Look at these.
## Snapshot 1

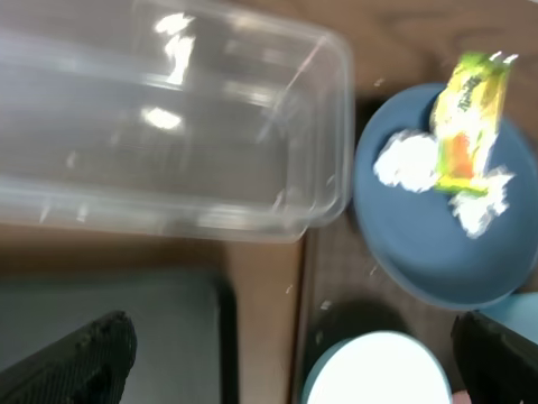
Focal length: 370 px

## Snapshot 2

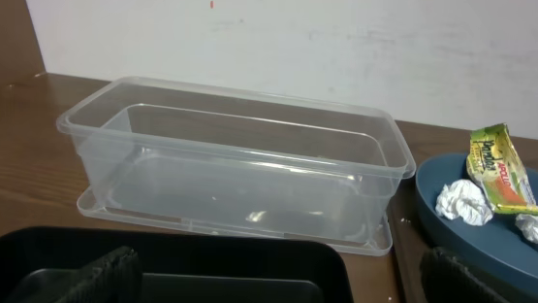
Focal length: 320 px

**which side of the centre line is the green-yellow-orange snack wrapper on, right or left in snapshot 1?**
Right.

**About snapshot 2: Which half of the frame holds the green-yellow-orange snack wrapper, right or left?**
Right.

